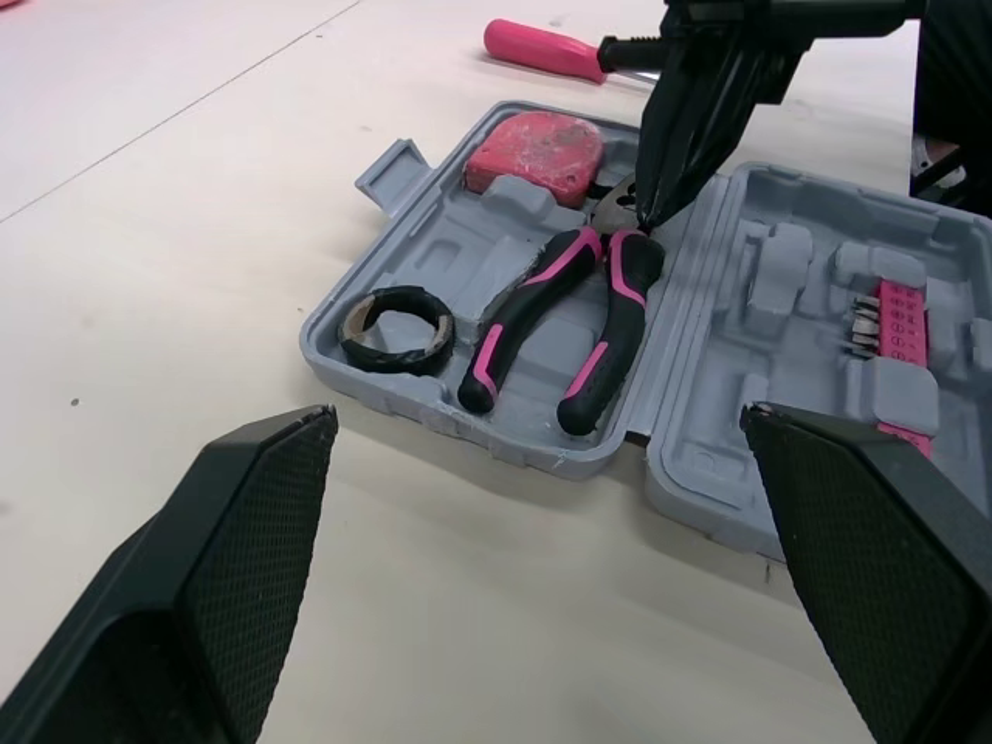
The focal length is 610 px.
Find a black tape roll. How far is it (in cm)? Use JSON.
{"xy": [411, 301], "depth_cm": 23.5}
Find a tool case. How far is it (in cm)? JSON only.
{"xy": [772, 254], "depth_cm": 25.3}
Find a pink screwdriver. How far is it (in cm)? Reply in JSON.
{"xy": [512, 42], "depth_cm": 38.7}
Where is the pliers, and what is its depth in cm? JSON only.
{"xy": [569, 256], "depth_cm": 24.6}
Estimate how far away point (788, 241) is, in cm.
26.0
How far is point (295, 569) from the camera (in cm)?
8.3
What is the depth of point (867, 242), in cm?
28.3
